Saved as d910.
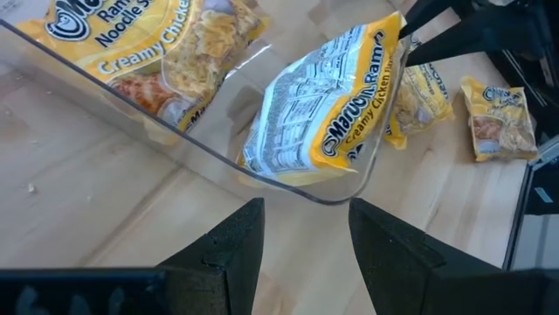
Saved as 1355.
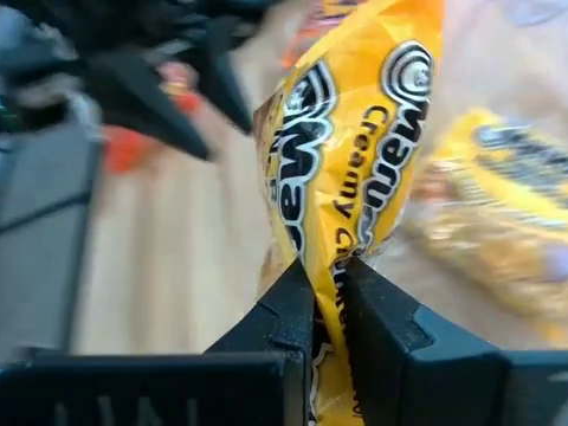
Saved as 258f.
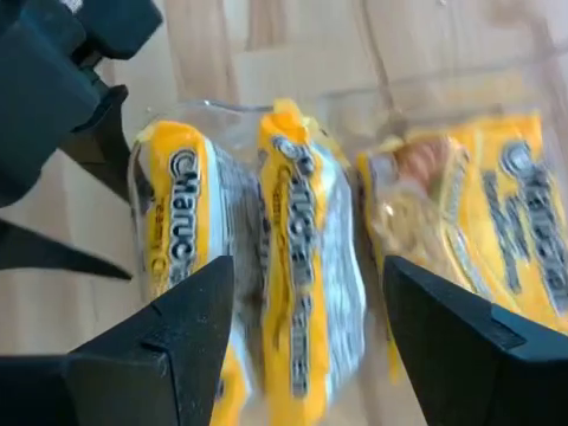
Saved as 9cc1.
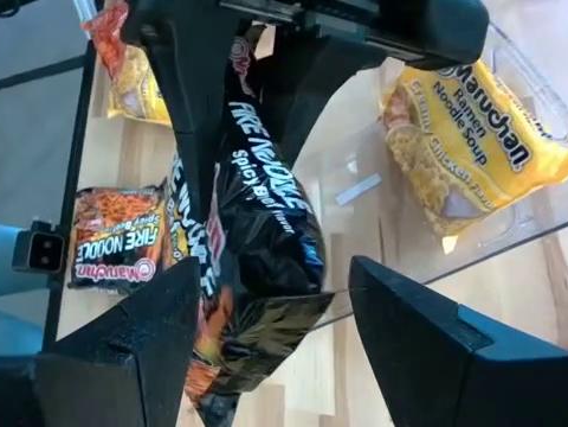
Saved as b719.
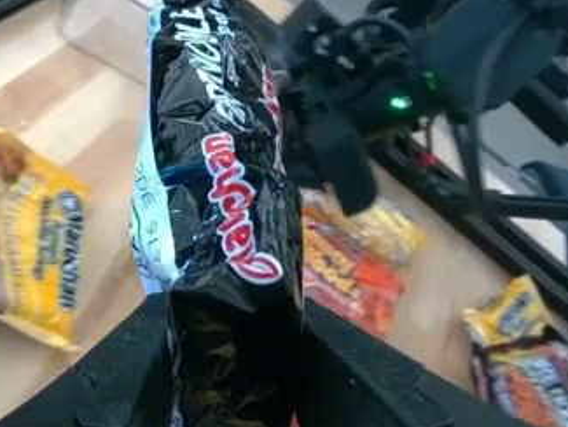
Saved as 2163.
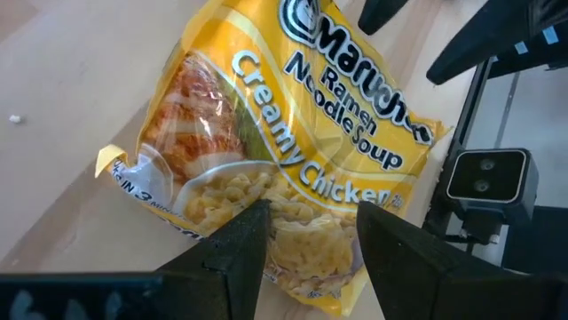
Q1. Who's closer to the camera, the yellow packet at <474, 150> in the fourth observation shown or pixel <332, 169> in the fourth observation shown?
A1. The yellow packet at <474, 150> in the fourth observation shown.

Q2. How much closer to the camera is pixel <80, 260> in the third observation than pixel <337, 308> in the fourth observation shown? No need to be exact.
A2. 17 cm.

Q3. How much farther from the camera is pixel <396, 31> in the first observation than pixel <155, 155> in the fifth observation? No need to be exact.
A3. 8 cm.

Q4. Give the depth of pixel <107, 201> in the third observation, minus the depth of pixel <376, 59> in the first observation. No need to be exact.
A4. 8 cm.

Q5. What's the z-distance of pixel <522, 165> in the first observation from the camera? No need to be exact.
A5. 45 cm.

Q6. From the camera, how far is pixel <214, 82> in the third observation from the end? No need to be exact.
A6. 12 cm.

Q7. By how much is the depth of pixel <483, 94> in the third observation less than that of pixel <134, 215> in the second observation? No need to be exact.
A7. 18 cm.

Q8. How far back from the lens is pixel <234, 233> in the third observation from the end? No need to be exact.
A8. 11 cm.

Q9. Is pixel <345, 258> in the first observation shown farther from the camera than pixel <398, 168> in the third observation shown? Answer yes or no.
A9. Yes.

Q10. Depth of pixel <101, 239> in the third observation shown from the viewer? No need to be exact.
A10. 26 cm.

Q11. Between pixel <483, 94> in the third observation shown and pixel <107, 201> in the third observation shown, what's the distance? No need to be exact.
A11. 27 cm.

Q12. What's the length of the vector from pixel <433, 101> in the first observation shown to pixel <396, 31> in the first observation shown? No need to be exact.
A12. 17 cm.

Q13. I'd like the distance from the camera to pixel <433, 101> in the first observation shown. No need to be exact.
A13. 33 cm.

